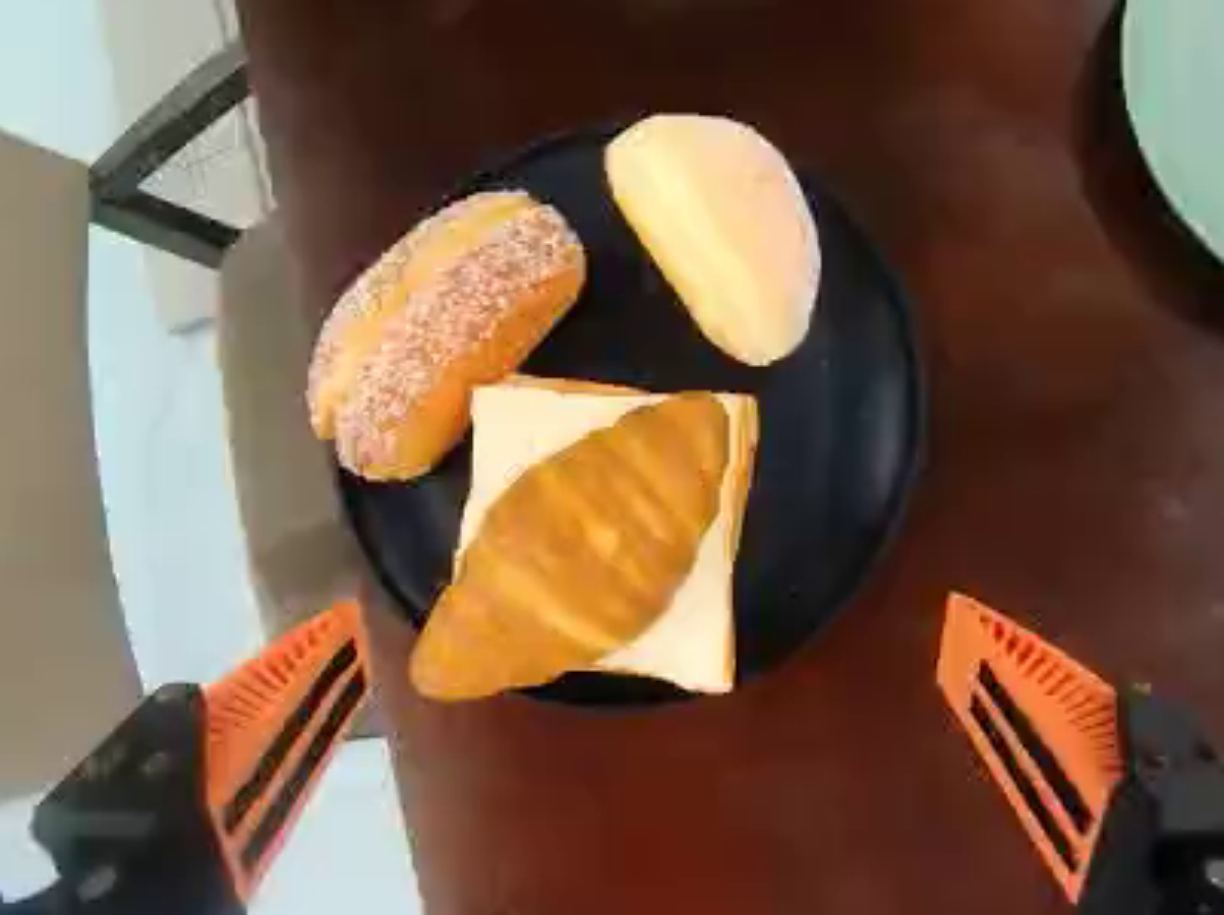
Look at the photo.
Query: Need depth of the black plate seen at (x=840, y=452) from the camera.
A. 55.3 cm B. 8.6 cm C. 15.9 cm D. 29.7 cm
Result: D
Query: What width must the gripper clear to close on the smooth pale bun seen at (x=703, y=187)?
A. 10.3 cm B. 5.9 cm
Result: B
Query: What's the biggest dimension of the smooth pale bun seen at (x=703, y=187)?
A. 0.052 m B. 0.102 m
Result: B
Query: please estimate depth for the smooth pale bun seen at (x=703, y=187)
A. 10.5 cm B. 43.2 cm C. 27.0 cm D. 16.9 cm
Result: C
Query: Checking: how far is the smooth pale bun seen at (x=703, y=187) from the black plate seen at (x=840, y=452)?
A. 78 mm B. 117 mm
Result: B
